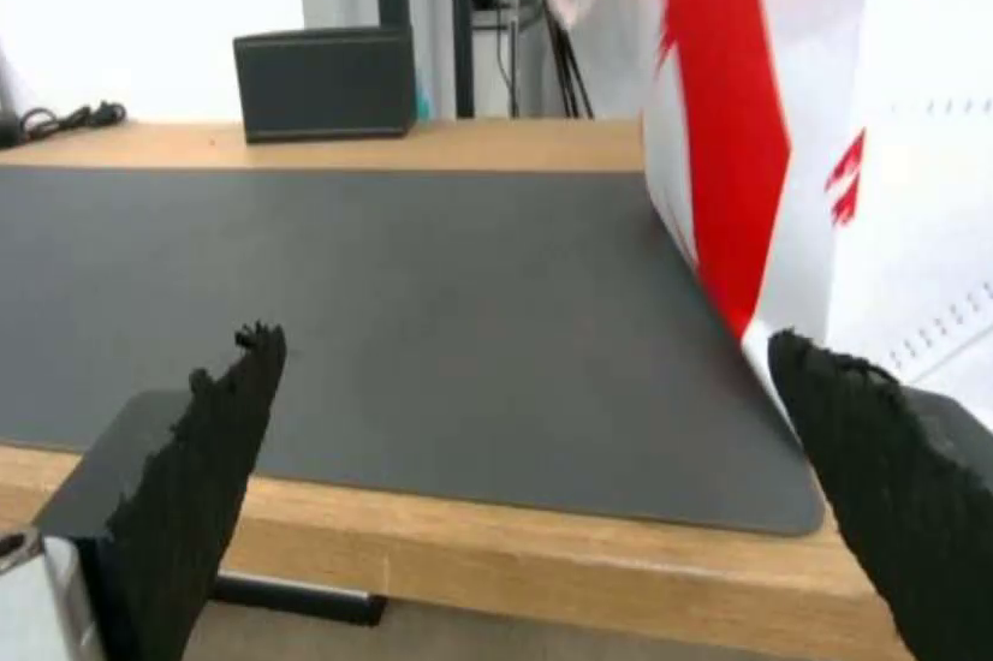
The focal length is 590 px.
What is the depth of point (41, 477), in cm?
23.5
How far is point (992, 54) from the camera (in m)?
0.17
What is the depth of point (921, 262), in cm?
19.3
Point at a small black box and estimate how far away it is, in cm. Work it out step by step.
Position in the image: (310, 84)
Edges: (240, 88), (414, 79)
Apparent span = sqrt((414 - 240)^2 + (88 - 79)^2) = 174 px
Actual span ≈ 21.0 cm
Distance = focal length * actual span / apparent span = 590 * 21.0 / 174 = 71.2 cm
